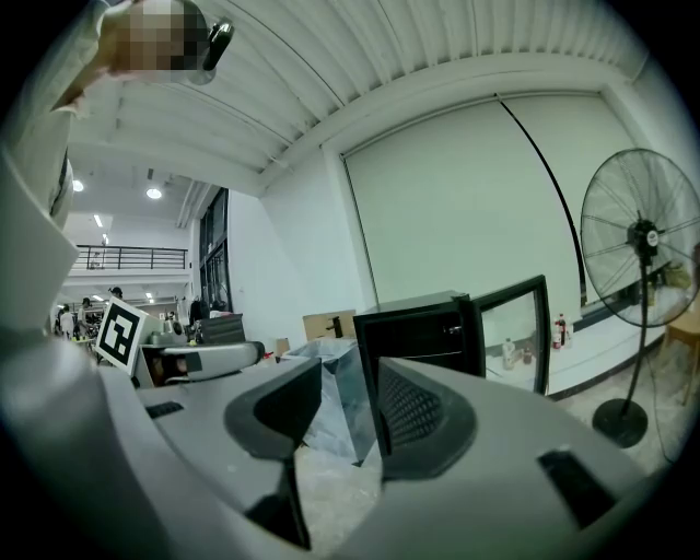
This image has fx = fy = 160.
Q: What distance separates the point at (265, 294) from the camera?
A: 6.1 ft
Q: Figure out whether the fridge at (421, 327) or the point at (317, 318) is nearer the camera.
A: the fridge at (421, 327)
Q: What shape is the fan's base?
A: Round and flat
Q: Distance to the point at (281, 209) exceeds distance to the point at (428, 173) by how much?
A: 1.9 ft
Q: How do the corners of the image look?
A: The corners are black because of the fisheye lens's vignetting.
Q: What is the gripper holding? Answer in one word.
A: Nothing
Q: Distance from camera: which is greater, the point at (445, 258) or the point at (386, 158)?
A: the point at (386, 158)
